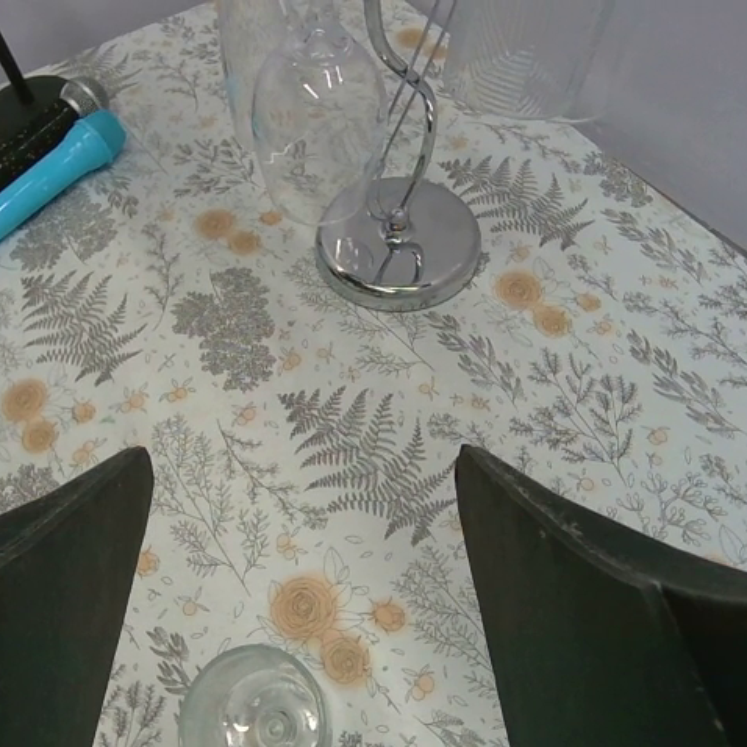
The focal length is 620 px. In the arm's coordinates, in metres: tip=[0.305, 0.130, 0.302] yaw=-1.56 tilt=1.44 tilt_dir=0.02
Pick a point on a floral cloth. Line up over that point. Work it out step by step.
Floral cloth: pixel (618, 355)
Going straight down, the gripper lands at: (340, 652)
Offset right in the picture ~ 0.224 m
Offset up in the picture ~ 0.213 m
Picture right, in the arm's axes = (cos(yaw), sin(yaw)) = (cos(-1.56), sin(-1.56)) = (0.011, -1.000)
Picture up, in the arm's axes = (-sin(yaw), cos(yaw)) = (1.000, 0.011)
Move = offset right * picture right + offset up * picture up = 0.224 * (0.011, -1.000) + 0.213 * (1.000, 0.011) = (0.215, -0.222) m
Target = tip + move = (0.305, 0.130) + (0.215, -0.222) = (0.520, -0.092) m
Length of the move = sqrt(0.215**2 + (-0.222)**2) = 0.309 m
Lined up already (within 0.02 m)? 0.309 >= 0.02, so no
